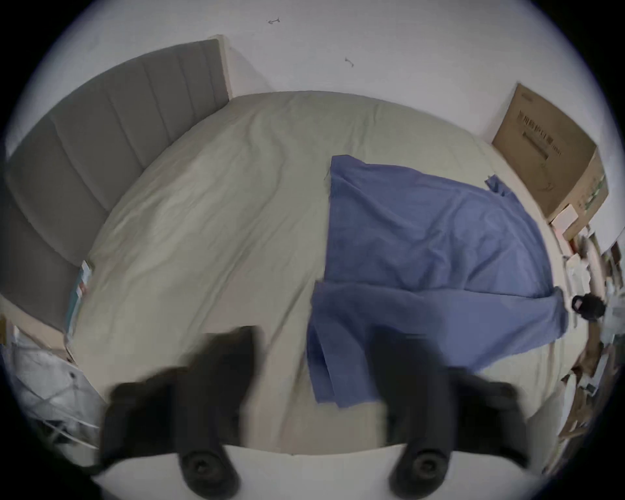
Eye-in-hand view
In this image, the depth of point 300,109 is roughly 0.488 metres.
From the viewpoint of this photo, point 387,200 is 0.274 metres away.
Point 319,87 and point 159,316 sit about 1.011 metres from each other.
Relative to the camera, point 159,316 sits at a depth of 0.174 metres.
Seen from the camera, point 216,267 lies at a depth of 0.213 metres.
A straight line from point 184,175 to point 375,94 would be 0.879 metres long.
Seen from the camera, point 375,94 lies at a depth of 0.641 metres.
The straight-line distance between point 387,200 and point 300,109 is 0.461 metres.
